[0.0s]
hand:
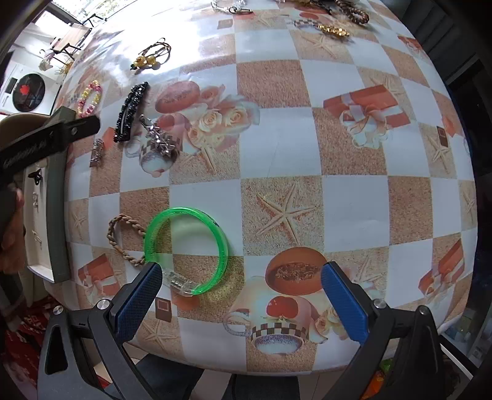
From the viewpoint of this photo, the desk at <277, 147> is 14.7 centimeters away.
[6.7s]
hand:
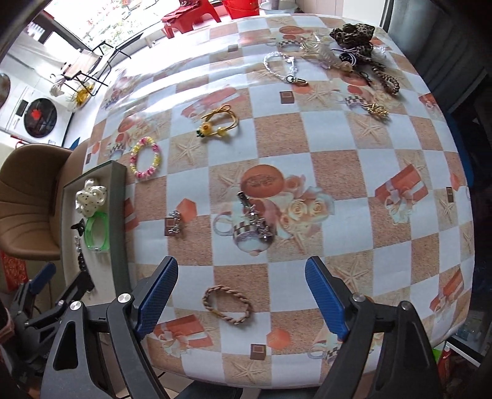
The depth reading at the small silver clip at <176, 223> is 24.1 centimeters.
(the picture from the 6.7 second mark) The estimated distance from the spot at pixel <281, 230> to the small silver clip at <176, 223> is 13.5 centimeters.
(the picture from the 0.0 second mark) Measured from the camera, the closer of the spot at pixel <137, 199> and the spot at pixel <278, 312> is the spot at pixel <278, 312>.
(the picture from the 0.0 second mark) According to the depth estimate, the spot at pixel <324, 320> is 13.3 centimeters from the camera.
